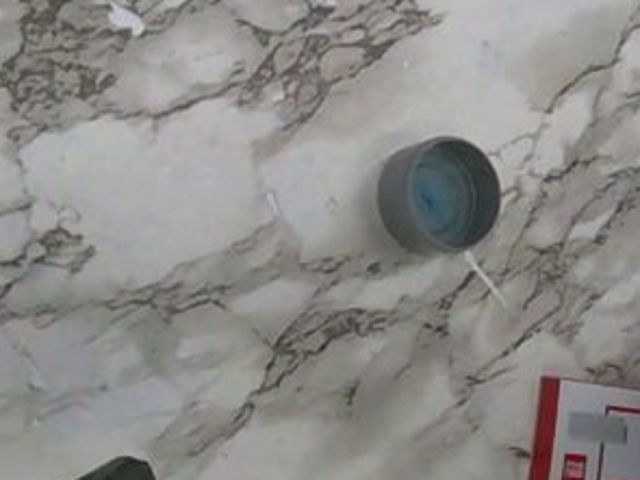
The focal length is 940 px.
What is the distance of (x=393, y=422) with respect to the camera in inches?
10.65

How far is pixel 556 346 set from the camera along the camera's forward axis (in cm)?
29.8

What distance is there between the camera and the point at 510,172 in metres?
0.294

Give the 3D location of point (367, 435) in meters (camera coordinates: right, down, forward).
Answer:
(0.014, 0.056, 0.267)

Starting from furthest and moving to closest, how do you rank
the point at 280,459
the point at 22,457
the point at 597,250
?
the point at 597,250
the point at 280,459
the point at 22,457

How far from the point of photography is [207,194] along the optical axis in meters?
0.253

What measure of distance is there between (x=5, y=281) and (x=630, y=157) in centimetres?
20.1

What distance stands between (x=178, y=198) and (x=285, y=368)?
0.052 meters

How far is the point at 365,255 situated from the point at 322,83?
48 mm

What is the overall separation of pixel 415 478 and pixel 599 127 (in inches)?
5.20

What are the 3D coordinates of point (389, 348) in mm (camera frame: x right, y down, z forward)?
(21, 32, 272)

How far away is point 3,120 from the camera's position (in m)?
0.234

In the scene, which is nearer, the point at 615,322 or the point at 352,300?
the point at 352,300

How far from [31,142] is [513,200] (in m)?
0.140

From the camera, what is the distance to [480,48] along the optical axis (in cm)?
29.2

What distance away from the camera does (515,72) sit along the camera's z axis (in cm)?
29.6

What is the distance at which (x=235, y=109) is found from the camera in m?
0.258

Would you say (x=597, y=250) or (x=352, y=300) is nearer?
(x=352, y=300)

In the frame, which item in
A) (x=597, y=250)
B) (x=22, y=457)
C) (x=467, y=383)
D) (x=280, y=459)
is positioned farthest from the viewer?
(x=597, y=250)

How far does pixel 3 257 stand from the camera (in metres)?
0.231

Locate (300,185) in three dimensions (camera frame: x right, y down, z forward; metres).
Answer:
(-0.004, -0.014, 0.263)

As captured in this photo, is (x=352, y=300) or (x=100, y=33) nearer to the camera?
(x=100, y=33)

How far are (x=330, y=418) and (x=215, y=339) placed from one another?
1.57 inches
